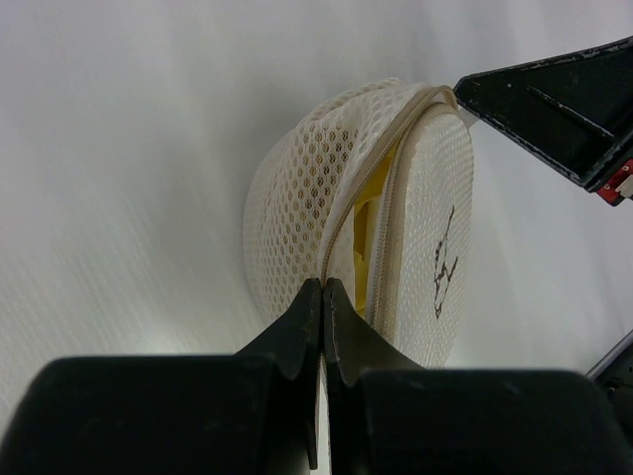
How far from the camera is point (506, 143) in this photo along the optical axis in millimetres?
342

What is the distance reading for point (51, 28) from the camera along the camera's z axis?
190 mm

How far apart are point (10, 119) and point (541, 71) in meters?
0.25

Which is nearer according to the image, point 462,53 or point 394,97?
point 394,97

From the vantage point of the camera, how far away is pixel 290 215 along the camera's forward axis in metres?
0.16

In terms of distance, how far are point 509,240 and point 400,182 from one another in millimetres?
264

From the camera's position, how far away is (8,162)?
0.18 m

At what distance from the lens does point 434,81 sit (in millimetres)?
303

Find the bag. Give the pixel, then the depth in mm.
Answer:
[425,188], 140 mm

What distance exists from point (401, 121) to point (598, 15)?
423 millimetres

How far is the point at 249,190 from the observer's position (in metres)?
0.24

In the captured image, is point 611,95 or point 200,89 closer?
point 611,95

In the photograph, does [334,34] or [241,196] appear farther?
[334,34]

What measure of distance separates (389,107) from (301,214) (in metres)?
0.05

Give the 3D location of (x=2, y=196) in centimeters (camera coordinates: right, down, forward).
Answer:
(-14.7, -1.9, 18.2)

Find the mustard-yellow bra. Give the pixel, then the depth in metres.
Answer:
(369, 219), 0.133 metres

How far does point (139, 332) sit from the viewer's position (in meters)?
0.21

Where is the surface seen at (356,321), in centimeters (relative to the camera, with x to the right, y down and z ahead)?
(1.0, 2.1, 10.0)

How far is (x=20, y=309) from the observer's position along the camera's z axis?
187 millimetres
